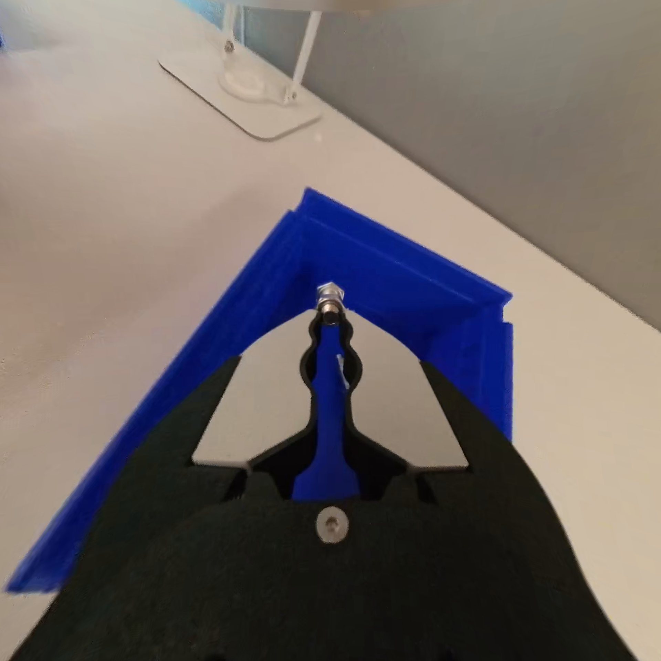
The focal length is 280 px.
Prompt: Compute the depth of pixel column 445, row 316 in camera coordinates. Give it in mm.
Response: About 303 mm

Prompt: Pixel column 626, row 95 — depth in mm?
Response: About 334 mm

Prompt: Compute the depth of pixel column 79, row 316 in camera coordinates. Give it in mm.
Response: About 240 mm

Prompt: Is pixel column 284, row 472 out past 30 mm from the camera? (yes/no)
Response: Yes

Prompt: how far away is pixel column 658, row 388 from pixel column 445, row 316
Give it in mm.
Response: About 404 mm

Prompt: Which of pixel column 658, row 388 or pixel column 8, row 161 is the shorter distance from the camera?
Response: Pixel column 8, row 161

